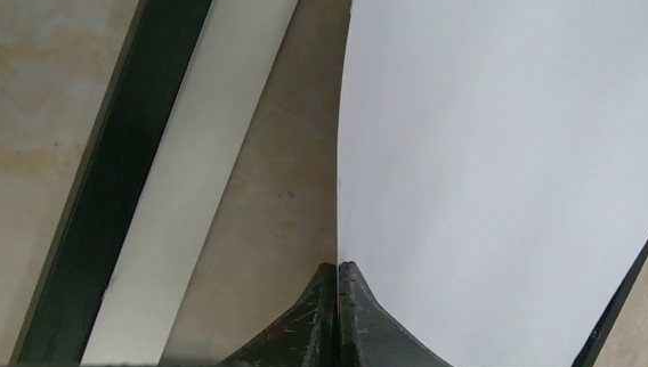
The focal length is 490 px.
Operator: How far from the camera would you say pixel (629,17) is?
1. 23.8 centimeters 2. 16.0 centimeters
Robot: 1. 23.8 centimeters
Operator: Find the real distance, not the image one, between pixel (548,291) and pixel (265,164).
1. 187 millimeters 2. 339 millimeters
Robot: 1. 187 millimeters
